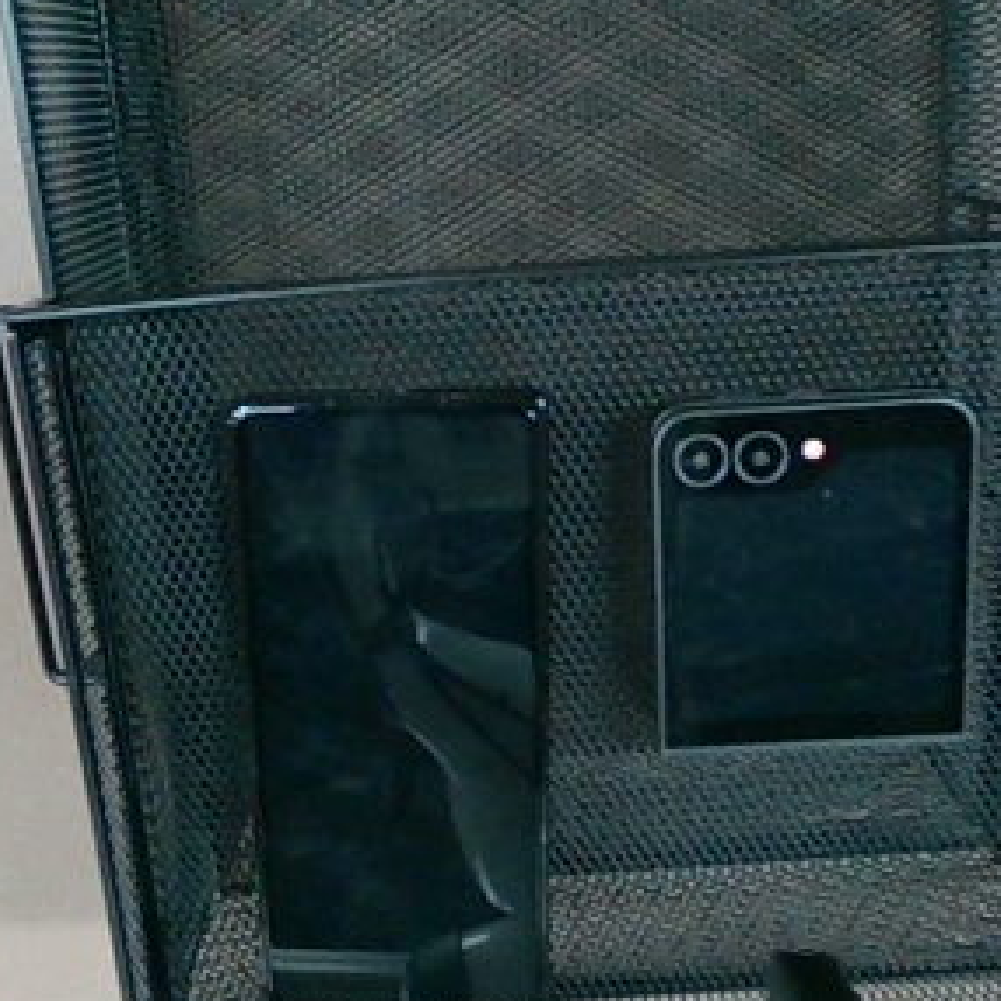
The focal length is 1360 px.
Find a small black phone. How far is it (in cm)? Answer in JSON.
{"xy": [397, 512], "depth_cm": 30.5}
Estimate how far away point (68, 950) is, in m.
0.490
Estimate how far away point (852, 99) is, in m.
0.412
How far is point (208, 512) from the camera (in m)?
0.316
